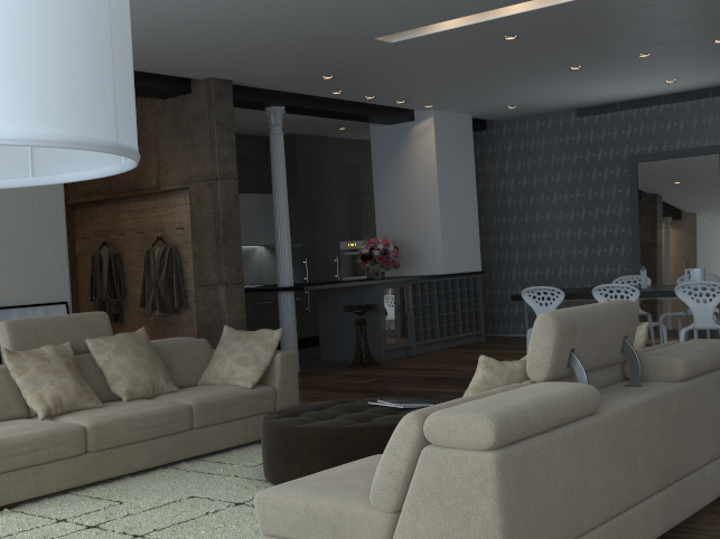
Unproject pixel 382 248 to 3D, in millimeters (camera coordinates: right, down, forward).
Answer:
(265, -250, 11955)

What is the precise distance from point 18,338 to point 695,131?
9.18 metres

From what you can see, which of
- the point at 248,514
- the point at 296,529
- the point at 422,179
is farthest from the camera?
the point at 422,179

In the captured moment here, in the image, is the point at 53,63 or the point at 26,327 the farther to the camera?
the point at 26,327

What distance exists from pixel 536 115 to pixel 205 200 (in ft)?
19.2

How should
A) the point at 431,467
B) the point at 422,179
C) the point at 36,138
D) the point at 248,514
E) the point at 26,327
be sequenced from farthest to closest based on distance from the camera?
the point at 422,179
the point at 26,327
the point at 248,514
the point at 431,467
the point at 36,138

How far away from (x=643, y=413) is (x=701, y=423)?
0.63 m

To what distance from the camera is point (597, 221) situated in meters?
13.2

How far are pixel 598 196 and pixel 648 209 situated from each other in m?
0.72

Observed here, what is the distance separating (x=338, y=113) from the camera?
1151 centimetres

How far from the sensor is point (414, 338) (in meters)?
12.0

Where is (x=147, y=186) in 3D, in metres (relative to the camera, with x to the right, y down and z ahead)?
(-2.16, -0.85, 9.94)

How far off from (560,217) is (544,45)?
4777 millimetres

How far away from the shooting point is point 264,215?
13.8 meters

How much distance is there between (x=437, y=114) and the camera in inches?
492

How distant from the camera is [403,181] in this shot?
12735mm

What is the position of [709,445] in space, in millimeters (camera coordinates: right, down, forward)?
(1492, 754, 4391)

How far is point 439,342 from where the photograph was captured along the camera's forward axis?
1251 cm

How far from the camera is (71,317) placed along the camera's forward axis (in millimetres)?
6182

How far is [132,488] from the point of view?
5327mm

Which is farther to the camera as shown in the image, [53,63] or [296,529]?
[296,529]

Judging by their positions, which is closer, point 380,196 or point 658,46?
point 658,46

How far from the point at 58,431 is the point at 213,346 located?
14.0 feet
